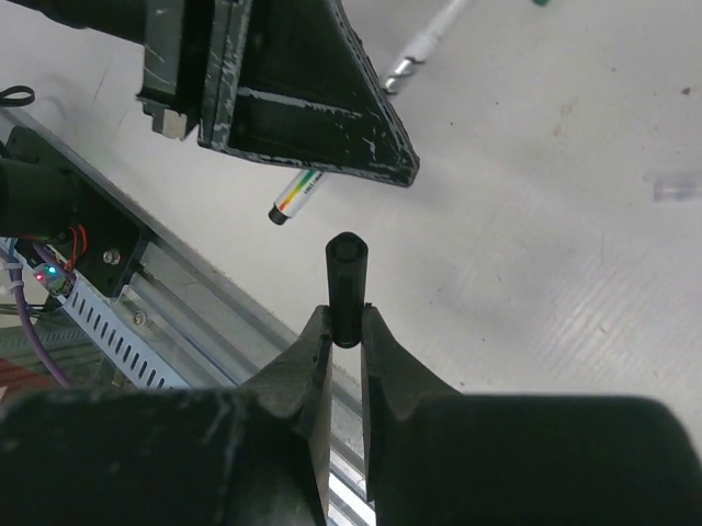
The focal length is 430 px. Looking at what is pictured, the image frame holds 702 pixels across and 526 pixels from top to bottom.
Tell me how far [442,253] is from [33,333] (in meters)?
0.37

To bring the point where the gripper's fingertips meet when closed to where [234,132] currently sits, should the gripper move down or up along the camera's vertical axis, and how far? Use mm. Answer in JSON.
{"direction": "up", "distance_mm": 65}

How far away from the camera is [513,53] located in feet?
0.79

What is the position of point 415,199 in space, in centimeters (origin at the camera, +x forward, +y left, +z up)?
(26.2, -3.8, 4.1)

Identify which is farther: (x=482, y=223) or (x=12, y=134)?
(x=12, y=134)

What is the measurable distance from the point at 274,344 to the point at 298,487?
0.24m

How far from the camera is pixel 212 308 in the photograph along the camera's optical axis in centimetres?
32.0

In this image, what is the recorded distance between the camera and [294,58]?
14.7 centimetres

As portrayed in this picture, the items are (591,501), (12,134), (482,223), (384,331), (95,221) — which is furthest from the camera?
(12,134)

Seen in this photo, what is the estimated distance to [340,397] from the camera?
0.917ft

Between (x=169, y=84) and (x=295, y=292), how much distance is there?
0.18 metres

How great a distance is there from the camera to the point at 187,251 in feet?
1.08

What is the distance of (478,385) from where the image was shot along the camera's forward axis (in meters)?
0.25

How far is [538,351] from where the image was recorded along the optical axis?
9.25 inches

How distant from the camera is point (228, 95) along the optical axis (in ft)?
0.46

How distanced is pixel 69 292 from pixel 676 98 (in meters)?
0.47

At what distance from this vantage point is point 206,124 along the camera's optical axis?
14.6 cm

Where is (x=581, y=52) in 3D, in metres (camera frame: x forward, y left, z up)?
(0.229, -0.124, 0.116)

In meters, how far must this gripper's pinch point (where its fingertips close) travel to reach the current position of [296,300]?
0.15

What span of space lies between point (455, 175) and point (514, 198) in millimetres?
37

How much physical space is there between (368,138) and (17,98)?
0.40m

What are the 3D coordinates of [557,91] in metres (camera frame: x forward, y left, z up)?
(0.233, -0.113, 0.096)

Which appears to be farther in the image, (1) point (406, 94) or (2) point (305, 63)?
(1) point (406, 94)

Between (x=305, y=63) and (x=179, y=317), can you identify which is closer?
(x=305, y=63)

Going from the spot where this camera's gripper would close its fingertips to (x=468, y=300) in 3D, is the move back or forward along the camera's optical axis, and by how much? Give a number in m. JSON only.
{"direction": "forward", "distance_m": 0.100}

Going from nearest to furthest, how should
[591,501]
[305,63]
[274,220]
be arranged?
[591,501] → [305,63] → [274,220]

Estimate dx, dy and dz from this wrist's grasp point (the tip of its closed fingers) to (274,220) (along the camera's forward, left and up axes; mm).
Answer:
(46, 34, 38)
